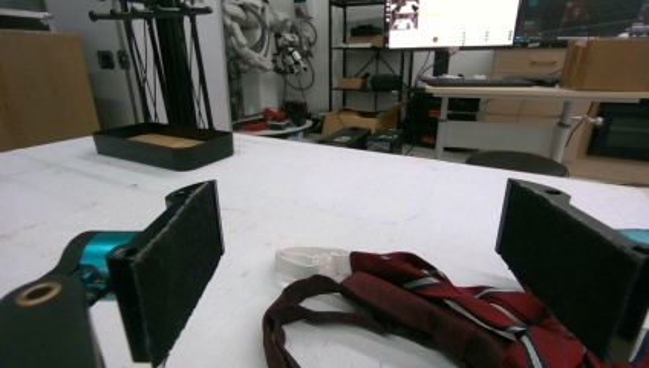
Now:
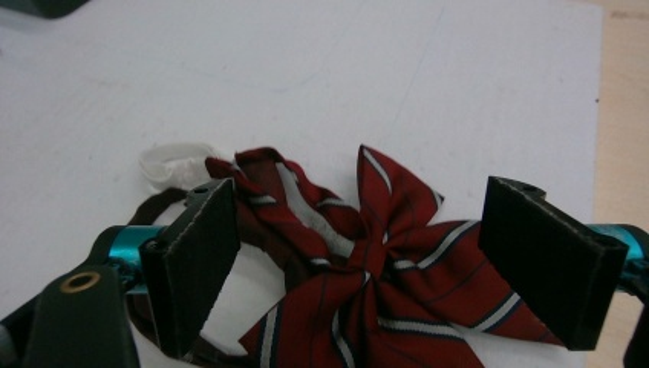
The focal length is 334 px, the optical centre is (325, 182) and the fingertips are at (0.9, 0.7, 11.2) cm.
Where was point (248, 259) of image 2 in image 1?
[399, 353]
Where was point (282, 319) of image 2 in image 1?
out of view
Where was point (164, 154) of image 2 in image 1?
[302, 250]
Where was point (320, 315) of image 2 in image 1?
out of view
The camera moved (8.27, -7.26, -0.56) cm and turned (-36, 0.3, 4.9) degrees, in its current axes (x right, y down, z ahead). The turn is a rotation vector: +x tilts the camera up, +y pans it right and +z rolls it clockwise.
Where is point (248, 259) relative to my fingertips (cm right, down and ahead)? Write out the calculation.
In image 1: (399, 353)
Lens distortion: small
Without the rotation = (399, 353) rotated by (36, -0.3, -4.9) degrees = (395, 124)
Parallax in x = 395 − 248 = 147 px
Pixels from centre = 395 − 325 = 70 px
Depth = (focal length × move right − pixels from centre × move ahead) ÷ parallax = (334 × 8.27 − 70 × (-0.56)) ÷ 147 = (2762.18 − (-39.2)) ÷ 147 = 2801.38 ÷ 147 = 19.1 cm
Right of the camera = (x − centre x) × depth ÷ focal length = (248 − 325) × 19.1 ÷ 334 = -4.4 cm
Down from the camera = (y − centre y) × depth ÷ focal length = (259 − 182) × 19.1 ÷ 334 = 4.4 cm
From the fingertips = (right, down, depth) − fingertips = (-4.4, 4.4, 19.1) − (0.9, 0.7, 11.2) = (-5.3, 3.7, 7.9) cm
Between the fingers? no
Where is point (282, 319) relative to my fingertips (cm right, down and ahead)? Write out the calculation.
In image 1: out of view, so can't triangulate
Estimated depth ≈ 13.6 cm
Right of the camera = (x − centre x) × depth ÷ focal length = (282 − 325) × 13.6 ÷ 334 = -1.8 cm
Down from the camera = (y − centre y) × depth ÷ focal length = (319 − 182) × 13.6 ÷ 334 = 5.6 cm
From the fingertips = (right, down, depth) − fingertips = (-1.8, 5.6, 13.6) − (0.9, 0.7, 11.2) = (-2.7, 4.9, 2.4) cm
Between the fingers? no
